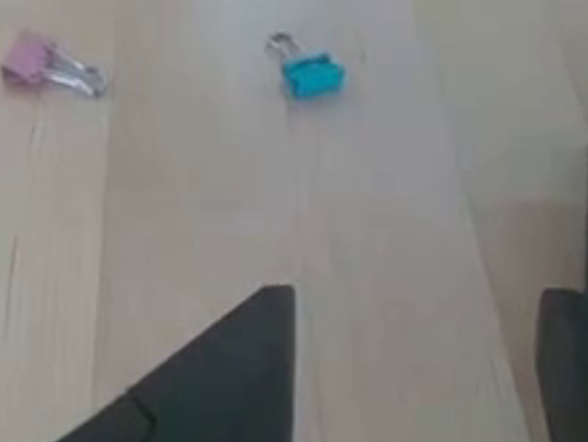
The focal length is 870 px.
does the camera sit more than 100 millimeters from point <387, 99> Yep
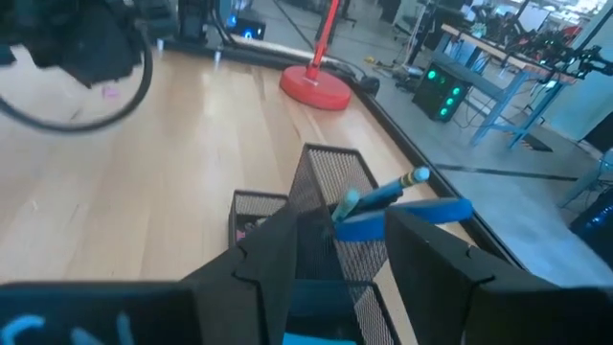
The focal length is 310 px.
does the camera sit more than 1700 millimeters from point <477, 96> Yep
